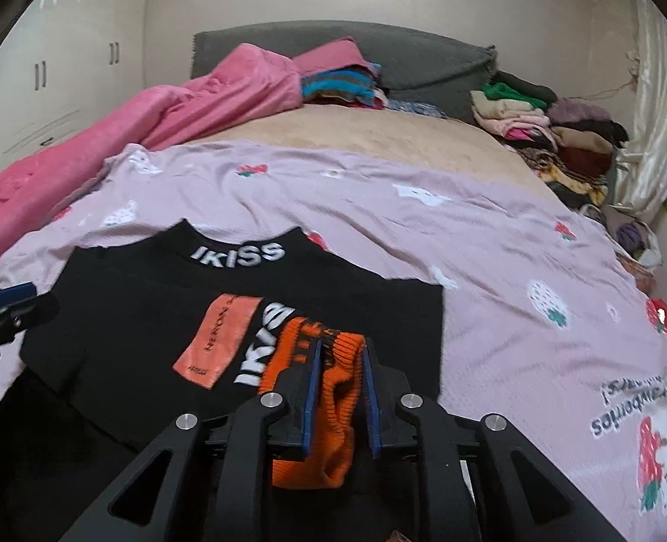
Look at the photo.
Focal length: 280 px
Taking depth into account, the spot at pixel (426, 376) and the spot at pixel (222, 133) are 91.7 cm apart.
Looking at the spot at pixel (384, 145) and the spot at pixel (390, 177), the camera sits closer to the spot at pixel (390, 177).
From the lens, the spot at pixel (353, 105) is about 130.4 cm away.
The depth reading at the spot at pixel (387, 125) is 96.4 cm.
